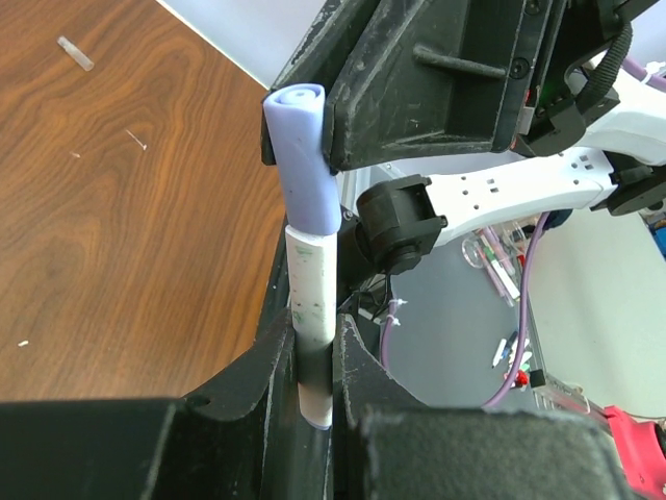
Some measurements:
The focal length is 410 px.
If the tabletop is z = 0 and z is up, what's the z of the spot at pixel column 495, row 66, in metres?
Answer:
approx. 0.30 m
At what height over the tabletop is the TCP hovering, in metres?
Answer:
approx. 0.22 m
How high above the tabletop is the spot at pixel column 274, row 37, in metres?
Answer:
approx. 0.04 m
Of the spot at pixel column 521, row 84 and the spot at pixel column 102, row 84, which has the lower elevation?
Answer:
the spot at pixel column 102, row 84
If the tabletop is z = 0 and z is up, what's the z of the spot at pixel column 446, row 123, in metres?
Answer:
approx. 0.28 m
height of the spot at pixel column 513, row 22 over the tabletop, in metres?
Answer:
approx. 0.31 m
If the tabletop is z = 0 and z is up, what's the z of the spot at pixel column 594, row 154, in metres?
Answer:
approx. 0.28 m
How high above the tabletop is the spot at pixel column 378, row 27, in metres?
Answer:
approx. 0.30 m
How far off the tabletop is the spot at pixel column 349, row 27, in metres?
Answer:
approx. 0.29 m
